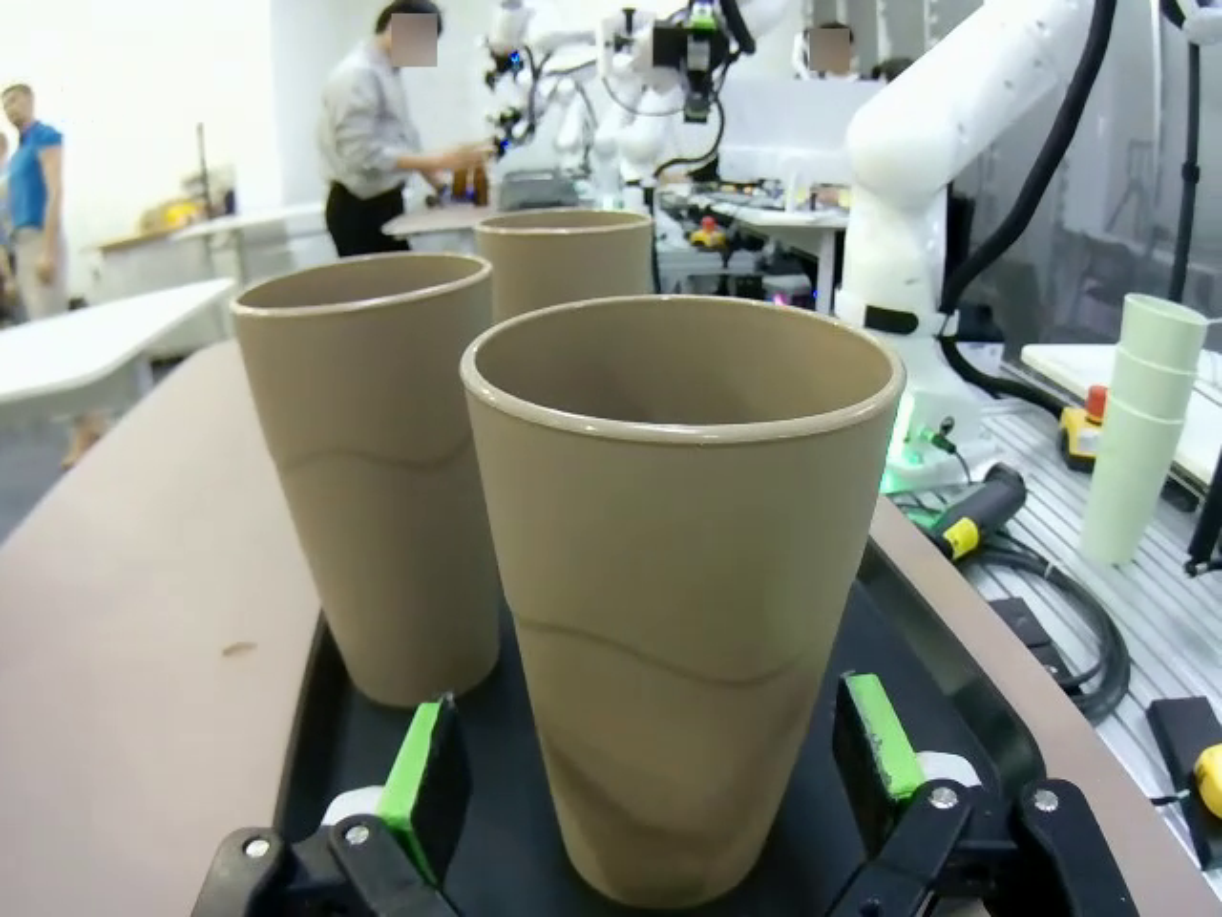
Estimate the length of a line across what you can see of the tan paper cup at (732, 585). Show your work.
Physical span ~ 6.8 cm
Edges: (516, 627), (858, 561)
Span in pixels = sqrt((858 - 516)**2 + (627 - 561)**2) = 348 px
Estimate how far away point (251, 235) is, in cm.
319.7
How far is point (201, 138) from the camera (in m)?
2.985
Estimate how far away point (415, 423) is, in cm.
20.0
